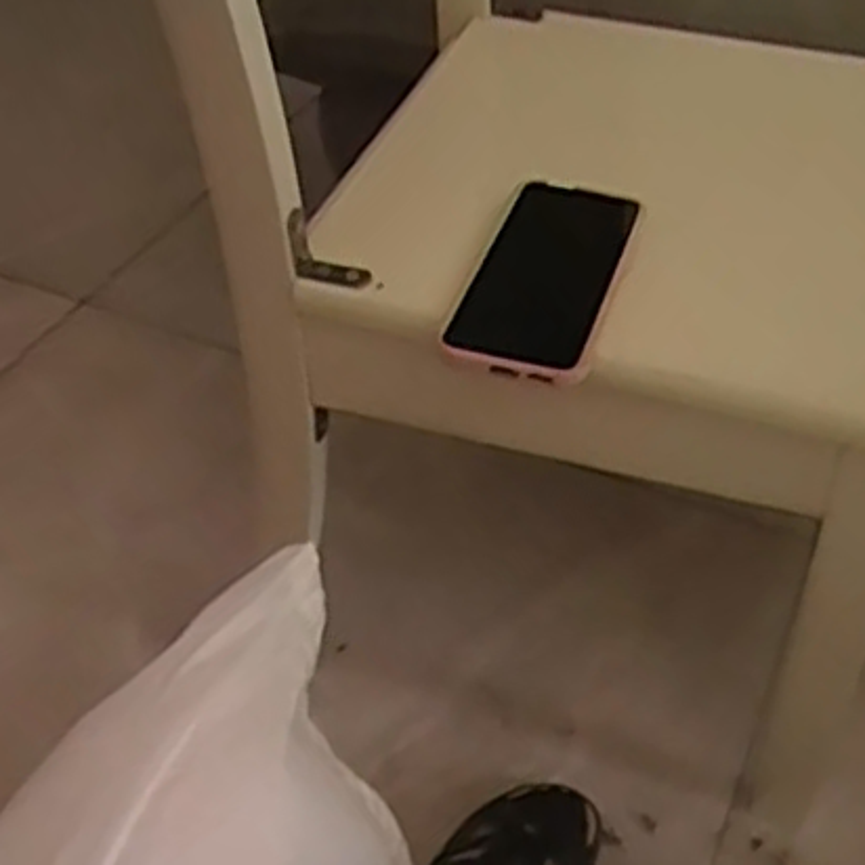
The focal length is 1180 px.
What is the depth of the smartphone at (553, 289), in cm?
64.0
